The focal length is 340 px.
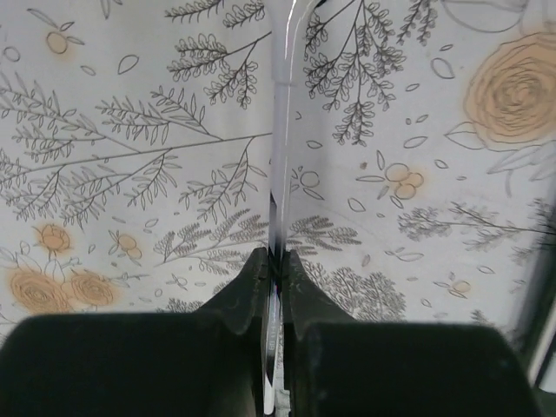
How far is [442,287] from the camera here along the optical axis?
0.552 feet

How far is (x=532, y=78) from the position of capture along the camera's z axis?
4.60 inches

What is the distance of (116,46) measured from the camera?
0.132m

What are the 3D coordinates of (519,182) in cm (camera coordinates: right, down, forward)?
(9.7, -1.2, 13.6)

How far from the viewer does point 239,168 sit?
15.1cm

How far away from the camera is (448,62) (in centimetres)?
11.8

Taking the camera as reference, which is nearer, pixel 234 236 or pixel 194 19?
pixel 194 19

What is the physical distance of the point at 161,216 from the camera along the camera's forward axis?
0.171m

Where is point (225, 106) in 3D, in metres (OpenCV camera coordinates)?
(-0.022, -0.043, 0.138)

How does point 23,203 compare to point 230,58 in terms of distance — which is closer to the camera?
point 230,58

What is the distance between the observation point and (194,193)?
161 mm

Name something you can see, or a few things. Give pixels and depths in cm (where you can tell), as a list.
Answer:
- floral tabletop (130, 131): 14.9 cm
- racket shaft (279, 175)

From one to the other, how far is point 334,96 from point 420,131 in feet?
0.120

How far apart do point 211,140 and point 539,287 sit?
16.8 cm

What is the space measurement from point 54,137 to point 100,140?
2.3cm

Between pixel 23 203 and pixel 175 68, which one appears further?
pixel 23 203

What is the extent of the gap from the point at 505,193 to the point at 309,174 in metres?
0.081

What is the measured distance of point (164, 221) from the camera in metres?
0.172
